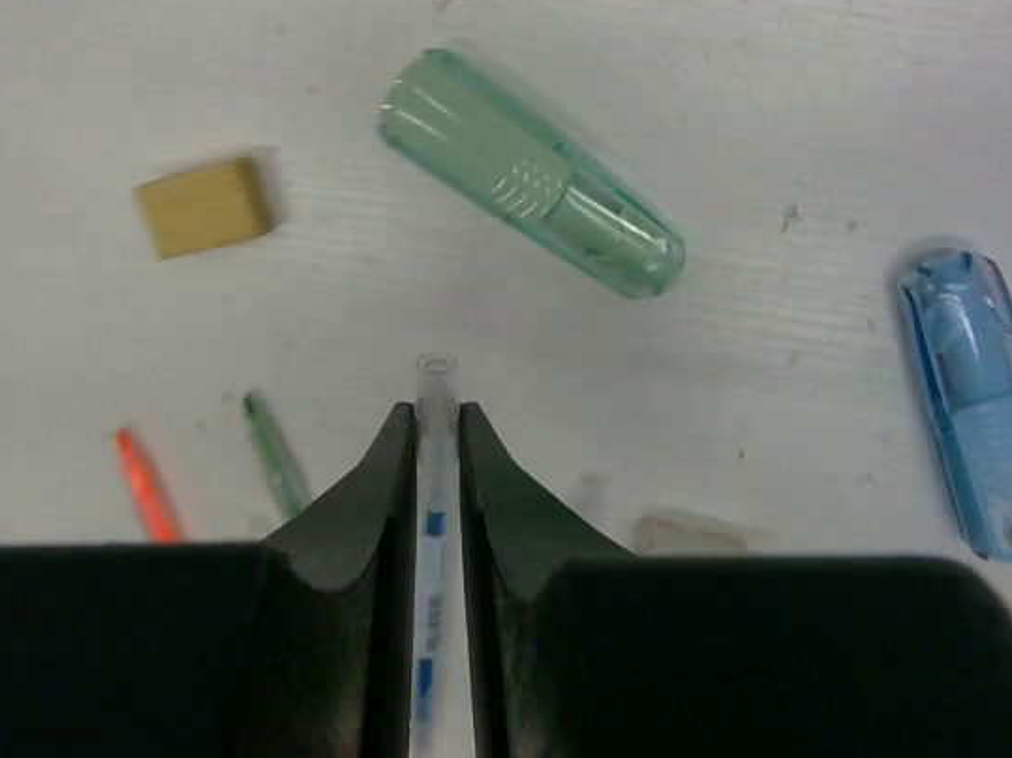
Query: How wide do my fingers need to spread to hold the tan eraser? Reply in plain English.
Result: 2.2 cm wide.
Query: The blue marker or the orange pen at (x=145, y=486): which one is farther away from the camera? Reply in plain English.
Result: Farther: the orange pen
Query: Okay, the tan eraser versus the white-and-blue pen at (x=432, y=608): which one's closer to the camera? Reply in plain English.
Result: The tan eraser, by the look of it.
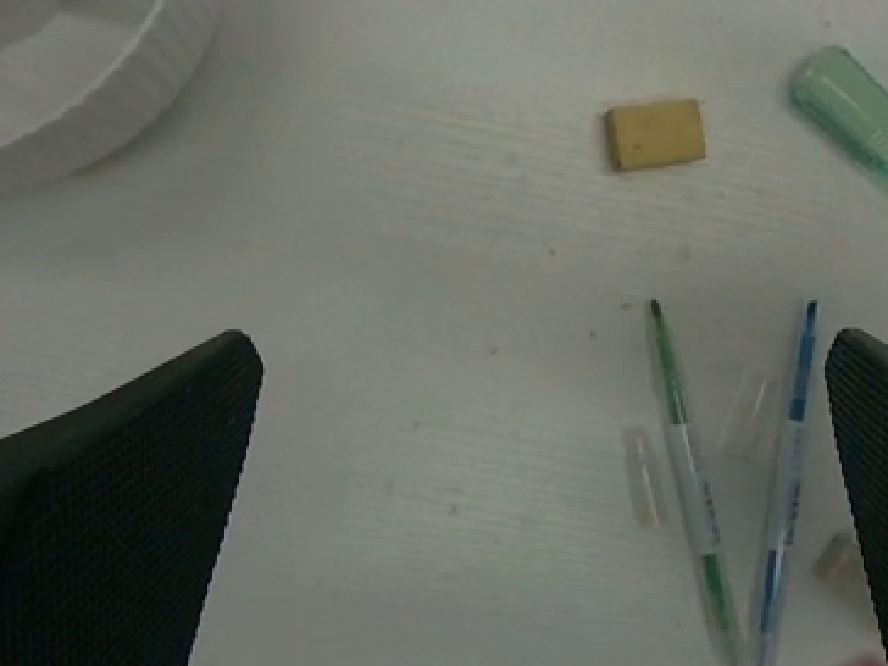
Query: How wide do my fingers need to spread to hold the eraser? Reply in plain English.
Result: 2.2 cm wide.
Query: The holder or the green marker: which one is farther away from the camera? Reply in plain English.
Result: Farther: the green marker
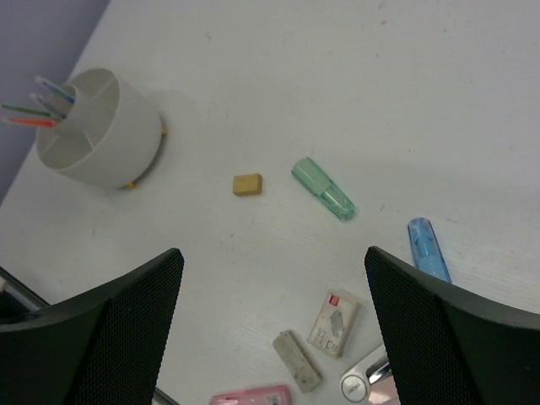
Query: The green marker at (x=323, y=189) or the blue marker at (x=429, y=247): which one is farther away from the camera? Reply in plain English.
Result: Farther: the green marker
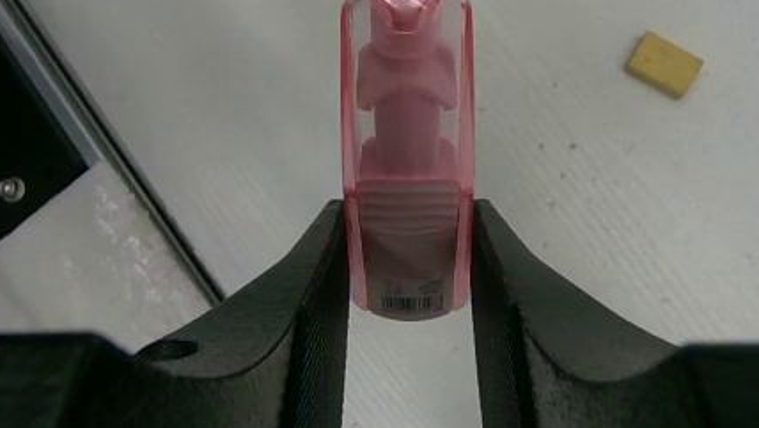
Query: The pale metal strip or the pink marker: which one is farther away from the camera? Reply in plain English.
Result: Farther: the pale metal strip
